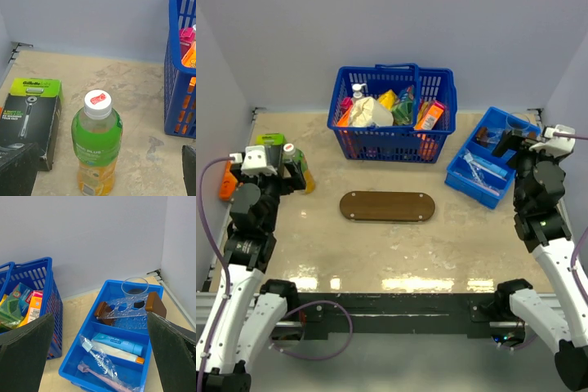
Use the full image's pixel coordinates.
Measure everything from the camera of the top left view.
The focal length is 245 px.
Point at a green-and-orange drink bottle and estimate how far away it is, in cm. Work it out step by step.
Location: (96, 145)
Endpoints: (72, 143), (120, 143)
Size in the image = 120 − 72 = 48 px
True size ≈ 5.8 cm
Depth = focal length × true size / size in the image = 245 × 5.8 / 48 = 29.6 cm
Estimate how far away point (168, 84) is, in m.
0.486
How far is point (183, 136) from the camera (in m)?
0.504
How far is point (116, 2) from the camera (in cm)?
56.9
